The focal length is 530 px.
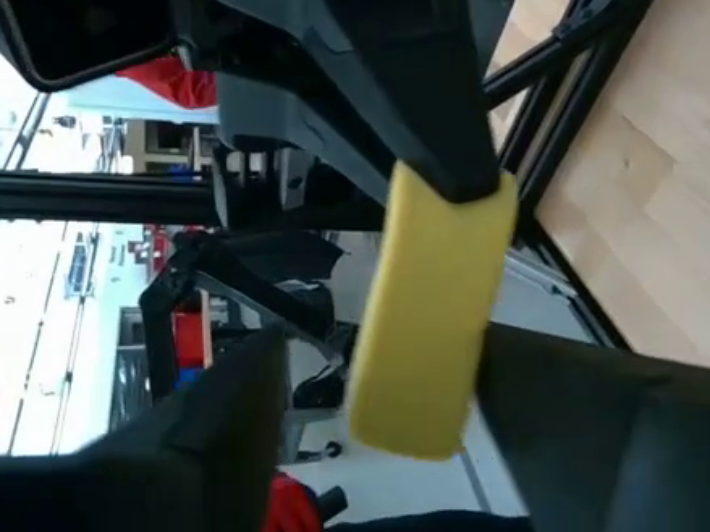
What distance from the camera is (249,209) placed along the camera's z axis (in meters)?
0.21

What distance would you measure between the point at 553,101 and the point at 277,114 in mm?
454

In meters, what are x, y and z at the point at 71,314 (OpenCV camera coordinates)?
(-2.220, 0.379, 4.029)

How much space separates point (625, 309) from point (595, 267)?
50mm

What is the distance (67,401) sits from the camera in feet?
12.38

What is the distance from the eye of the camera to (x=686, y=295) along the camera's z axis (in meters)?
0.41

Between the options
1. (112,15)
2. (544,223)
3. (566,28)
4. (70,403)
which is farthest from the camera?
(70,403)

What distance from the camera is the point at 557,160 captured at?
53.9 cm

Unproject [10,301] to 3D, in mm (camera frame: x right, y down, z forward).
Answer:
(-2623, 270, 3884)

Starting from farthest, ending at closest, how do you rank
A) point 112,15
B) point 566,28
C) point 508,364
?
point 566,28 → point 112,15 → point 508,364

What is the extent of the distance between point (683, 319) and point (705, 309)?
0.02 m

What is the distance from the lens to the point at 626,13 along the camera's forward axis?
0.44m

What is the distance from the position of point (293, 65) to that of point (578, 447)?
11.0 cm

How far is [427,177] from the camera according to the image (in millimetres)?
95

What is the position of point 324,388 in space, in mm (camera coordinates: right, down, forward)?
(-231, 902, 3880)

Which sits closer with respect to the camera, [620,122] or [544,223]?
[620,122]

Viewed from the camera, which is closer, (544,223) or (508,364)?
(508,364)

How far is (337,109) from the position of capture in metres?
0.13

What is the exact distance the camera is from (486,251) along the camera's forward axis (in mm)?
97

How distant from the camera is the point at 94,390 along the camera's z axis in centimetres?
388.5

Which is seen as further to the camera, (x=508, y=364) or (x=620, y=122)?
(x=620, y=122)

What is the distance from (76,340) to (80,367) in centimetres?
22.0

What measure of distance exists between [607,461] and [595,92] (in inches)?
19.66
